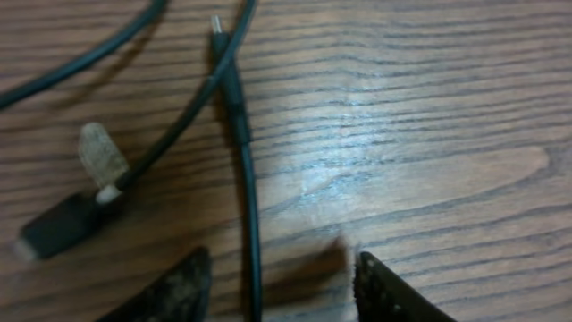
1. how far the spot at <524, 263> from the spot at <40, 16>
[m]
0.202 m.
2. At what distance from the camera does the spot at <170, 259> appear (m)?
0.100 m.
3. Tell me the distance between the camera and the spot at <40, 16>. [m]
0.099 m.
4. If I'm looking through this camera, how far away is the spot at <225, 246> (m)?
0.102 m.
